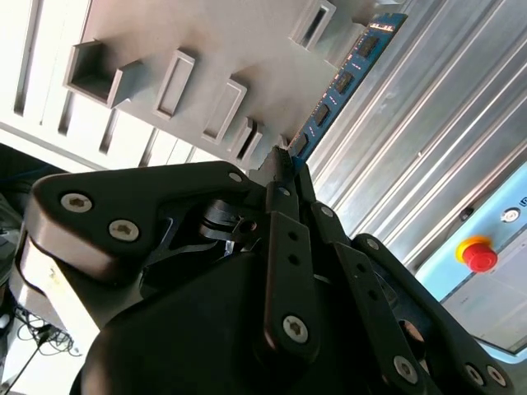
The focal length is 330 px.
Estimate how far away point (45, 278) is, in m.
0.077
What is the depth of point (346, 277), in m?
0.090
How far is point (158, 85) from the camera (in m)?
0.280
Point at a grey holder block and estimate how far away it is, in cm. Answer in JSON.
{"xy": [86, 80], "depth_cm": 25.9}
